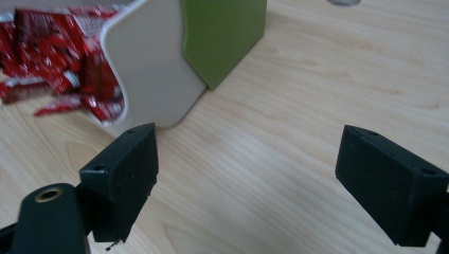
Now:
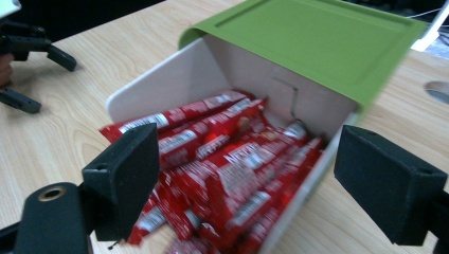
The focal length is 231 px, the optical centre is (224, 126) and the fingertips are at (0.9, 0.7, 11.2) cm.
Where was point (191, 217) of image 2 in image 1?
[69, 76]
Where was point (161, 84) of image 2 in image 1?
out of view
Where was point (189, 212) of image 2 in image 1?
[67, 72]
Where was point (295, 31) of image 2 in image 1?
out of view
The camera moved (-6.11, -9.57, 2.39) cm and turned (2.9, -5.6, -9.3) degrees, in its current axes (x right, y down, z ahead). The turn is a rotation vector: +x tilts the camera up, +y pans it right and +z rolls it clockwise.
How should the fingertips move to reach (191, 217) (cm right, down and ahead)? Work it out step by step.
Match in image 1: (69, 76)
Lens distortion: small
Without the rotation = (69, 76) rotated by (-2.9, 5.6, 9.3) degrees = (110, 70)
Parallax in y = 70 − 217 = -147 px
Pixels from centre = 70 − 126 = -56 px
Depth = (focal length × move down − pixels from centre × move ahead) / parallax = (231 × (-9.57) − (-56) × 2.39) / (-147) = (-2210.67 − (-133.84)) / (-147) = -2076.83 / (-147) = 14.1 cm
Right of the camera = (x − centre x) × depth / focal length = (191 − 224) × 14.1 / 231 = -2.0 cm
Down from the camera = (y − centre y) × depth / focal length = (217 − 126) × 14.1 / 231 = 5.6 cm
From the fingertips = (right, down, depth) − fingertips = (-2.0, 5.6, 14.1) − (0.9, 0.7, 11.2) = (-2.9, 4.9, 2.9) cm
Between the fingers? no
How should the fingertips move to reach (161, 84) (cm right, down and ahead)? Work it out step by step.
Match in image 1: out of view, so can't triangulate
Depth ≈ 19.2 cm
Right of the camera = (x − centre x) × depth / focal length = (161 − 224) × 19.2 / 231 = -5.2 cm
Down from the camera = (y − centre y) × depth / focal length = (84 − 126) × 19.2 / 231 = -3.5 cm
From the fingertips = (right, down, depth) − fingertips = (-5.2, -3.5, 19.2) − (0.9, 0.7, 11.2) = (-6.1, -4.2, 8.0) cm
Between the fingers? no
